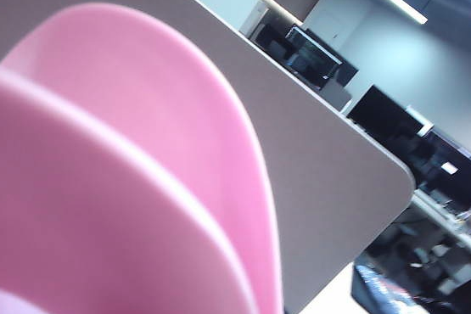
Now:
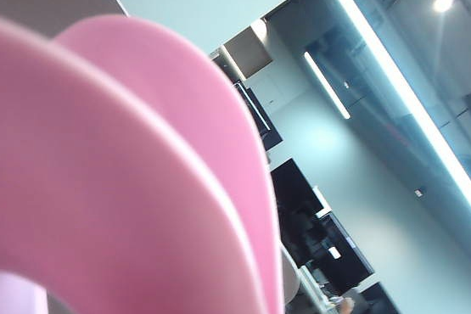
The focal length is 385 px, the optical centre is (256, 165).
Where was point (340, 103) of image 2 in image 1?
[411, 8]
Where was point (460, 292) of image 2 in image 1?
out of view
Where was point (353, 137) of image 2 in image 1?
[438, 42]
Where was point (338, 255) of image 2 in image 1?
[454, 170]
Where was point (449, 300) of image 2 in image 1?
out of view
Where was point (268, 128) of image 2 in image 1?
[339, 62]
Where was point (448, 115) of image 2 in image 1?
out of view
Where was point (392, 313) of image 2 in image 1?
out of view
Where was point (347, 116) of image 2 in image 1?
[423, 21]
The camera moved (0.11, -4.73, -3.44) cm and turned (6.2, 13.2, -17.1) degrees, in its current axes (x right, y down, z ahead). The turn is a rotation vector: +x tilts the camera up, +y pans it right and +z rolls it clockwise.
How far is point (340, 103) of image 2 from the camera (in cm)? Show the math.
In image 1: (411, 8)
Lens distortion: small
Without the rotation = (411, 8) rotated by (-6.2, -13.2, 17.1) degrees = (342, 98)
Disparity in y = 98 − 103 = -5 px, too small to triangulate
Depth by eye ≈ 541.5 cm
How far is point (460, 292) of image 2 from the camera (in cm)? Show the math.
In image 1: out of view, so can't triangulate
Depth by eye ≈ 429.2 cm
